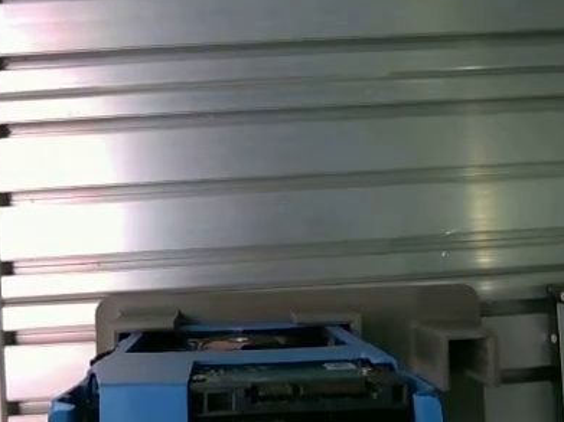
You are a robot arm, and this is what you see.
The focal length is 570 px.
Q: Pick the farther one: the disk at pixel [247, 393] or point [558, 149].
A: point [558, 149]
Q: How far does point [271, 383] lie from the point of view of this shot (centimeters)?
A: 18 centimetres
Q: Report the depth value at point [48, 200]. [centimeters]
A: 32 centimetres
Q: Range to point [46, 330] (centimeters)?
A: 31 centimetres
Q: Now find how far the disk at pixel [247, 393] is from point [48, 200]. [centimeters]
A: 20 centimetres
